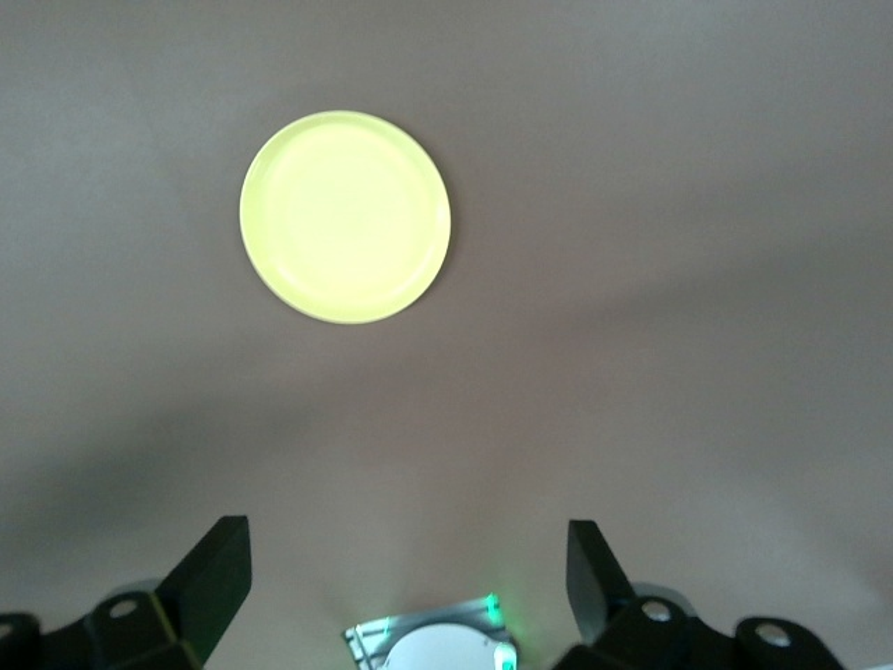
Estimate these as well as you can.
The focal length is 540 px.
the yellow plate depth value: 19.1 inches.
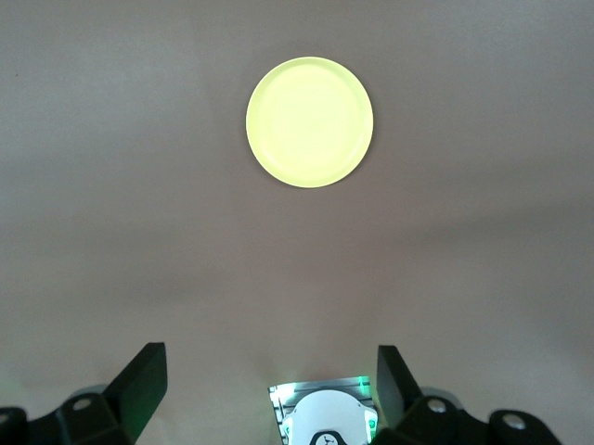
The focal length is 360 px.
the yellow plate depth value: 20.9 inches.
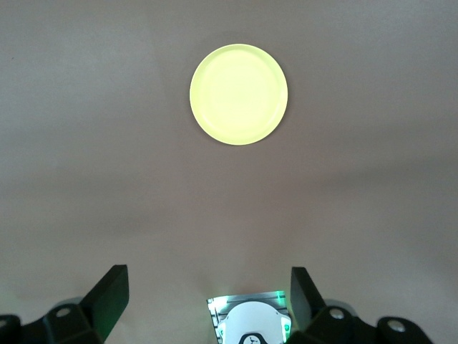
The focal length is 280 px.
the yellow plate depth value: 20.9 inches.
